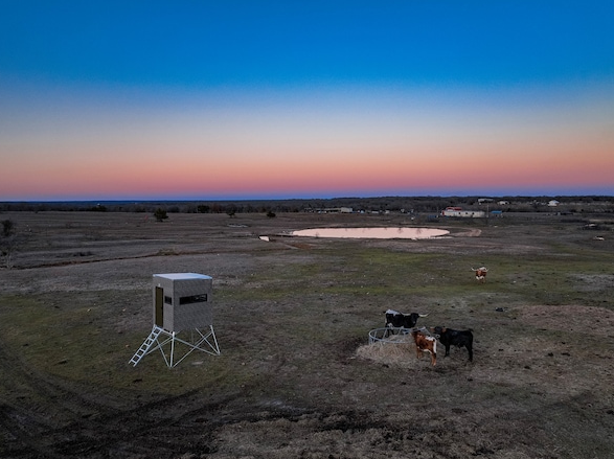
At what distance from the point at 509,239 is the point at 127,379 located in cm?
5459

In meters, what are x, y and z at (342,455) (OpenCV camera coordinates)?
(0.75, 4.77, 8.61)

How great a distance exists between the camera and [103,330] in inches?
689

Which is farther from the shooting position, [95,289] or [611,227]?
[611,227]

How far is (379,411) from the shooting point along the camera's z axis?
1042 cm

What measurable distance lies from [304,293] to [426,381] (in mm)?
12709

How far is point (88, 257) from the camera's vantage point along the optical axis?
40.1 meters

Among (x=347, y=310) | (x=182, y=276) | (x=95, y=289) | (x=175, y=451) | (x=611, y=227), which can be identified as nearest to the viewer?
(x=175, y=451)

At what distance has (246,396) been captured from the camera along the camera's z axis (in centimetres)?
1144

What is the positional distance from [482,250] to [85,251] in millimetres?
43293

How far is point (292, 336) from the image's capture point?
54.2ft

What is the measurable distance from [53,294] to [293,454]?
21871 millimetres

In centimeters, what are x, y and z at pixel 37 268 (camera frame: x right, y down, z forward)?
(-2310, 333, 3438)

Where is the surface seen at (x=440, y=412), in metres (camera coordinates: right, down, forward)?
(3.38, 4.63, 10.32)

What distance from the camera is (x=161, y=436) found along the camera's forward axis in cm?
950

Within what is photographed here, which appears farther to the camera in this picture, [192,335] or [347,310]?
[347,310]

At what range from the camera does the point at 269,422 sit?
32.7 feet

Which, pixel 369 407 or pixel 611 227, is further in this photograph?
pixel 611 227

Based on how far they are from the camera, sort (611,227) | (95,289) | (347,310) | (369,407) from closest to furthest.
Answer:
(369,407) < (347,310) < (95,289) < (611,227)

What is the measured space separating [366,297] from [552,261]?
71.7 feet

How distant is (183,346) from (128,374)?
2896mm

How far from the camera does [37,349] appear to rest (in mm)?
15294

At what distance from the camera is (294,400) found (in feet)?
36.5
